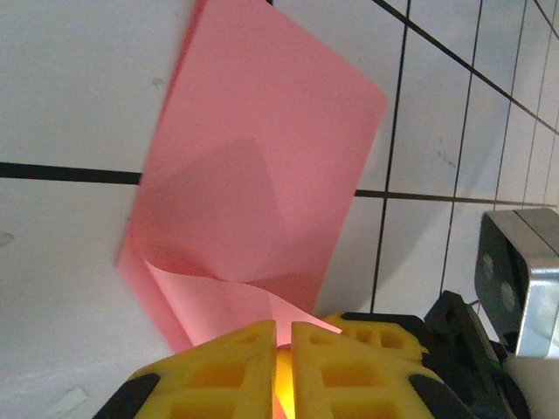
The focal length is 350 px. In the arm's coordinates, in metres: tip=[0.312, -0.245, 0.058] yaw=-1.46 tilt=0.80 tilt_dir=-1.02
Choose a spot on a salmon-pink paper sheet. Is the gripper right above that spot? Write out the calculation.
Salmon-pink paper sheet: pixel (263, 139)
Going straight down, the gripper lands at: (195, 289)
Error right in the image ≈ 0.032 m
Error up in the image ≈ 0.056 m
Image right, in the arm's axes = (cos(yaw), sin(yaw)) = (cos(-1.46), sin(-1.46)) = (0.111, -0.994)
Image up, in the arm's axes = (-sin(yaw), cos(yaw)) = (0.994, 0.111)
Move = error right × image right + error up × image up = 0.032 × (0.111, -0.994) + 0.056 × (0.994, 0.111) = (0.059, -0.026) m
New position = tip + move = (0.312, -0.245) + (0.059, -0.026) = (0.371, -0.271) m
Length of the move = √(0.059² + (-0.026)²) = 0.064 m
Lined up (within 0.02 m)? 0.064 ≥ 0.02, so no
